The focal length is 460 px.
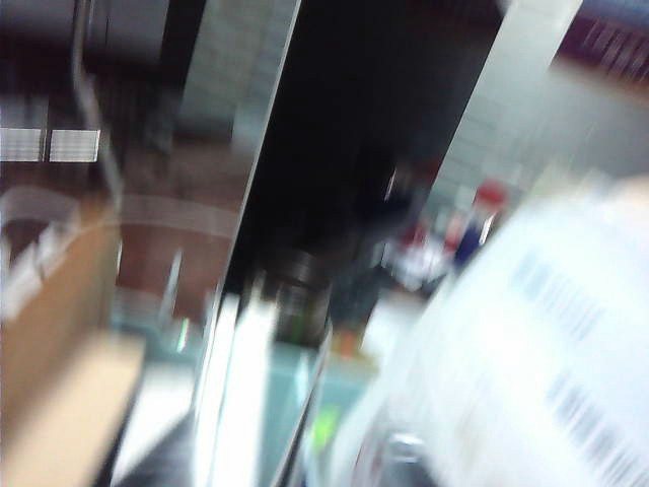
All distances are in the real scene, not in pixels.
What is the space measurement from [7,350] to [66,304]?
0.034 metres

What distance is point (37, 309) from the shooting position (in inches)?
5.53

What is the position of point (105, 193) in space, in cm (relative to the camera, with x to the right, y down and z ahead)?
(-37.7, -8.6, 76.9)

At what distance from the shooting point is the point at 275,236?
439 millimetres

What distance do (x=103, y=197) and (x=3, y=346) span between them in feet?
2.348

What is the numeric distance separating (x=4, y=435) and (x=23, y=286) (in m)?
0.044

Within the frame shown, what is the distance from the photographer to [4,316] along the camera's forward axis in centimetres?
12.8

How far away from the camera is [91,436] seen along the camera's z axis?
136 mm

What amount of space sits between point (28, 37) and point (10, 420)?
69.9 centimetres

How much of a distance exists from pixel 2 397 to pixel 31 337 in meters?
0.020

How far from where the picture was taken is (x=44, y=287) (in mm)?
147

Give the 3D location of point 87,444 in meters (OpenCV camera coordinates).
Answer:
(-0.071, 0.058, 0.133)

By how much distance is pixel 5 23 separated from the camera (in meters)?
0.605

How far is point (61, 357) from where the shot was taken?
0.150 m

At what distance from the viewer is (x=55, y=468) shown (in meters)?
0.124

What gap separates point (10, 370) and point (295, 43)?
27.5cm

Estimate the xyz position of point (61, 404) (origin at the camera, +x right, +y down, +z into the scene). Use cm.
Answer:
(-8.3, 4.9, 14.2)

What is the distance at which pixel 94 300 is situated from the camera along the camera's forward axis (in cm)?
18.0
